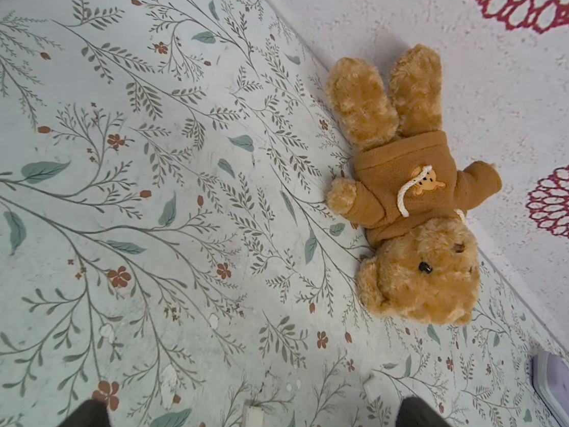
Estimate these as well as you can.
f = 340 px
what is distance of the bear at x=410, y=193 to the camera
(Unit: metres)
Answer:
About 0.418 metres.
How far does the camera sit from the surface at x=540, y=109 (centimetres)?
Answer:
Looks like 49.1 centimetres.
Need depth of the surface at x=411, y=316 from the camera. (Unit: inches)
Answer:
The surface at x=411, y=316 sits about 15.7 inches away.
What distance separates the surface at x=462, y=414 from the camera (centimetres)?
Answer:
Roughly 45.3 centimetres from the viewpoint.
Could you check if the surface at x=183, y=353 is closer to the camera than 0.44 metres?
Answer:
yes
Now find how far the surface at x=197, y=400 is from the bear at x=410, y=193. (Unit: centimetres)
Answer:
31.1 centimetres or so.
